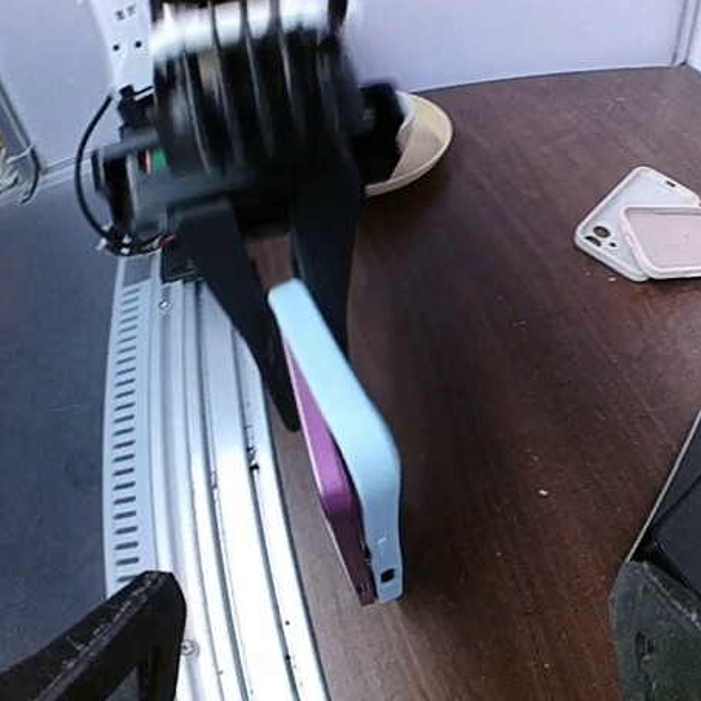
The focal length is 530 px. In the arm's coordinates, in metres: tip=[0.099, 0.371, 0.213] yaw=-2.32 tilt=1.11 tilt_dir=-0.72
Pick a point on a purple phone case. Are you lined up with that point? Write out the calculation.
Purple phone case: at (340, 501)
Where the gripper would land if it went straight down: (425, 662)
Offset right in the image ≈ -0.015 m
Offset up in the image ≈ 0.031 m
Image right, in the arm's axes = (cos(yaw), sin(yaw)) = (cos(-2.32), sin(-2.32)) = (-0.681, -0.732)
Image up, in the arm's axes = (-sin(yaw), cos(yaw)) = (0.732, -0.681)
Move = offset right × image right + offset up × image up = -0.015 × (-0.681, -0.732) + 0.031 × (0.732, -0.681) = (0.033, -0.010) m
Goal = tip + move = (0.099, 0.371) + (0.033, -0.010) = (0.132, 0.361) m
Distance to move = √(0.033² + (-0.010)²) = 0.034 m
Lined up (within 0.02 m)? 0.034 ≥ 0.02, so no
